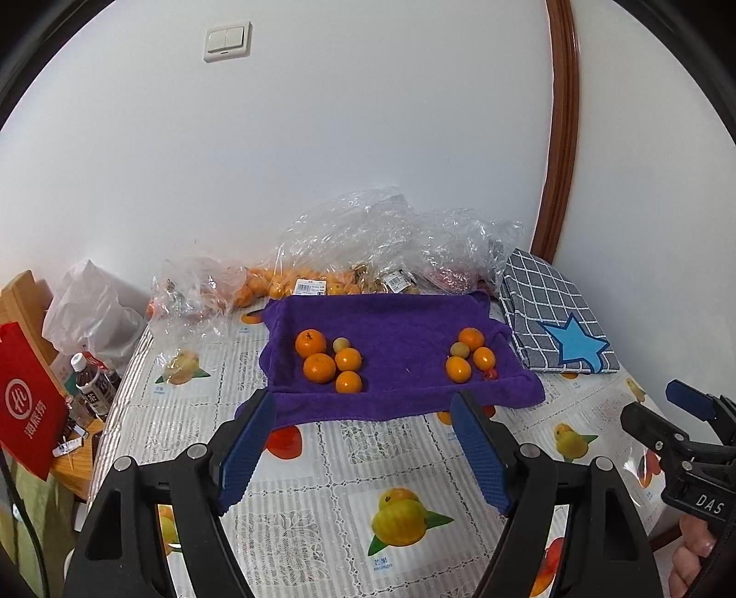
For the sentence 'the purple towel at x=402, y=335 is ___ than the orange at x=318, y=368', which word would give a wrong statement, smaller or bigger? smaller
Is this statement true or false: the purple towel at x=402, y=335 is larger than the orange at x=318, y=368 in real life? true
